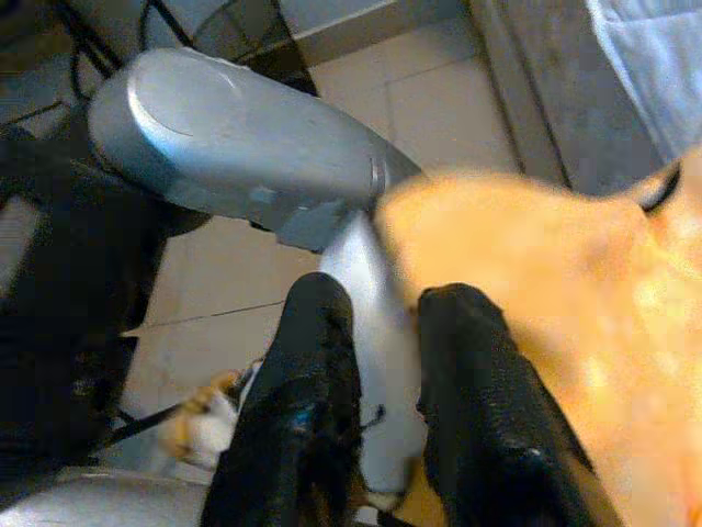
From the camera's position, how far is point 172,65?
226 mm

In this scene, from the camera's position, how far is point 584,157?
0.477 metres

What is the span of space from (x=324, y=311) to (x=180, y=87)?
7.47 inches

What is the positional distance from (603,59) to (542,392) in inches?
14.63

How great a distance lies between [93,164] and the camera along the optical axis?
0.219 m

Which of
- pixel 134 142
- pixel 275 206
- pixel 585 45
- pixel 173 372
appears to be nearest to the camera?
pixel 134 142

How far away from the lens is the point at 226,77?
24.0cm

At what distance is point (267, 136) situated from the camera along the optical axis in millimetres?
241

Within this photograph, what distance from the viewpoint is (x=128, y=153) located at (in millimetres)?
216

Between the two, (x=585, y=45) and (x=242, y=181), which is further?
(x=585, y=45)

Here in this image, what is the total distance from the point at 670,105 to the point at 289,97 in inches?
9.32

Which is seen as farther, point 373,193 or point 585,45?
point 585,45

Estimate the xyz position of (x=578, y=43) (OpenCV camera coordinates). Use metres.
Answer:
(0.206, -0.197, 0.398)

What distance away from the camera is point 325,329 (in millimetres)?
78

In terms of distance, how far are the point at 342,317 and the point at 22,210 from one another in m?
0.152

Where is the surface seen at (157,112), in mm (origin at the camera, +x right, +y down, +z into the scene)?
(-92, -72, 213)

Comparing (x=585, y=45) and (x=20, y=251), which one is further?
(x=585, y=45)

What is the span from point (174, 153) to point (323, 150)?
0.275 ft

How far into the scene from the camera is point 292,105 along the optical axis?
0.262m

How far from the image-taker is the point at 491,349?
71mm

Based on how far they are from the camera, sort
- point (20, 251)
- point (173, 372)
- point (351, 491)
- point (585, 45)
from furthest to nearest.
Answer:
point (173, 372) > point (585, 45) > point (20, 251) > point (351, 491)

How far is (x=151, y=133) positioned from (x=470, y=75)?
37.84 inches

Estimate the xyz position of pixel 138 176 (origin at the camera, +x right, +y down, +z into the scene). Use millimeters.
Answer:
(-107, -44, 225)
